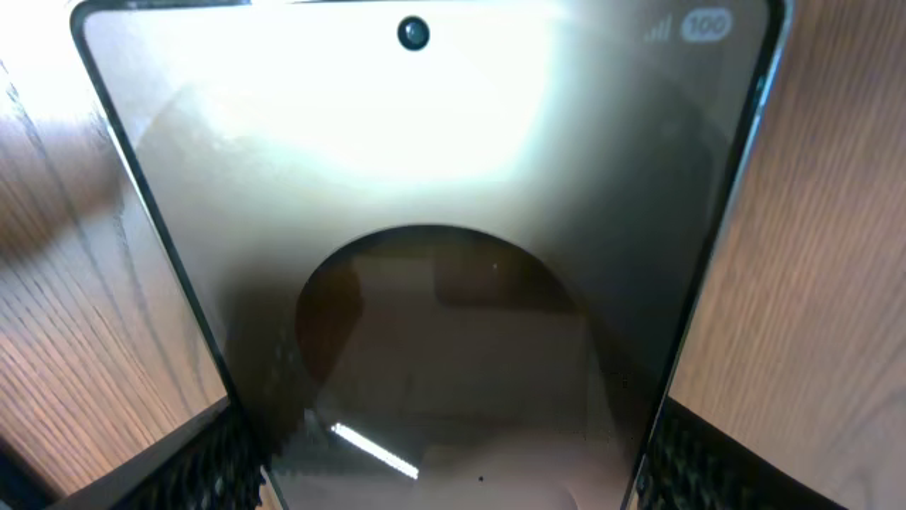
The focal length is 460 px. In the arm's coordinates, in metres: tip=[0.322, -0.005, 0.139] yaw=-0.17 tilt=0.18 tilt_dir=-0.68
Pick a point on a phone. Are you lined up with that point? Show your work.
Phone: at (435, 172)
Where the gripper would land: (453, 418)
Offset right in the picture ~ -0.003 m
Offset up in the picture ~ 0.055 m
Picture right, in the arm's axes = (cos(yaw), sin(yaw)) = (cos(-0.17), sin(-0.17)) = (0.986, -0.169)
Picture up, in the arm's axes = (-sin(yaw), cos(yaw)) = (0.169, 0.986)
Move = offset right * picture right + offset up * picture up = -0.003 * (0.986, -0.169) + 0.055 * (0.169, 0.986) = (0.006, 0.055) m
New position = tip + move = (0.322, -0.005) + (0.006, 0.055) = (0.328, 0.050) m
Distance to move = sqrt(0.006**2 + 0.055**2) = 0.055 m
Lined up (within 0.02 m)? 0.055 >= 0.02, so no
